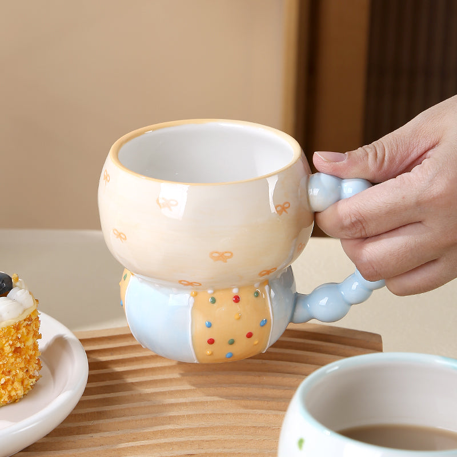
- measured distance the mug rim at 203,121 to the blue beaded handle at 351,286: 107 millimetres
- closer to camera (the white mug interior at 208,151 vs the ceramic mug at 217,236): The ceramic mug
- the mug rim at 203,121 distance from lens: 461 millimetres
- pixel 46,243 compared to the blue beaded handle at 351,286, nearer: The blue beaded handle at 351,286
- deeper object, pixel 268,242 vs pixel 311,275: Pixel 311,275
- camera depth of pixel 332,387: 325 millimetres
